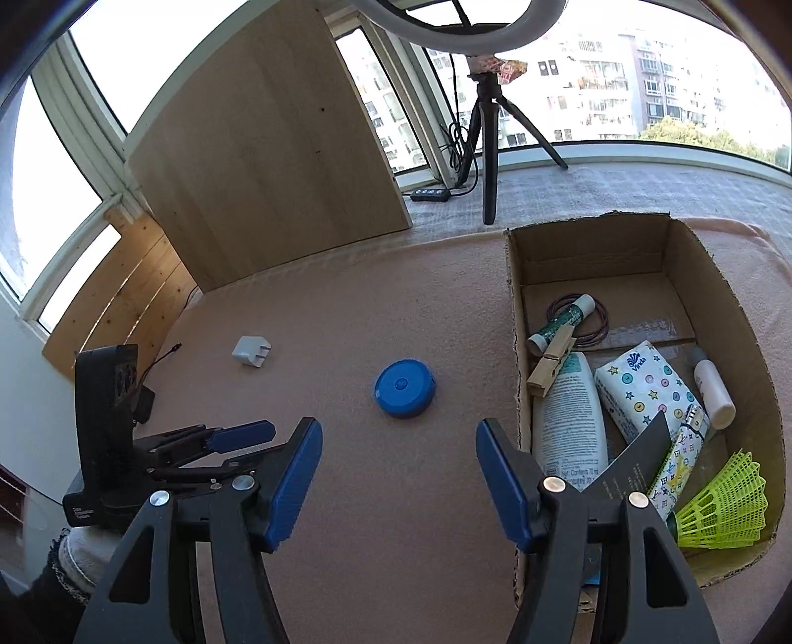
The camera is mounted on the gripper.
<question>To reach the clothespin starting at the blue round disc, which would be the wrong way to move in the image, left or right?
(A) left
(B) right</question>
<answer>A</answer>
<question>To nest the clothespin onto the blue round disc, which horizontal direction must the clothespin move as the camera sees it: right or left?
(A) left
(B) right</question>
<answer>A</answer>
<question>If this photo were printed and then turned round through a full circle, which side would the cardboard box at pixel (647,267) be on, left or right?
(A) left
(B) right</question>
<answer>B</answer>
